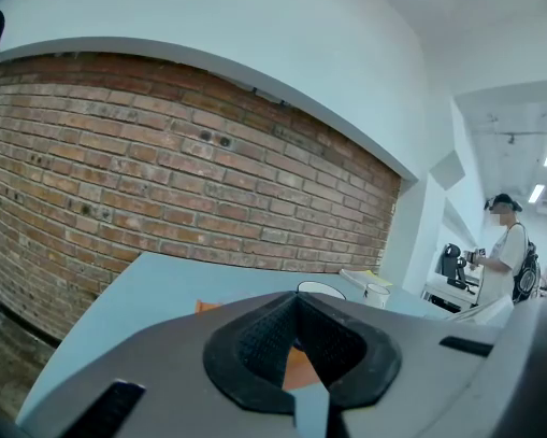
viewer distance to the point at x=428, y=112:
0.678 m.
the point at x=318, y=142 z distance from camera:
0.645 m.
the point at x=177, y=168 z distance from camera:
0.499 m.
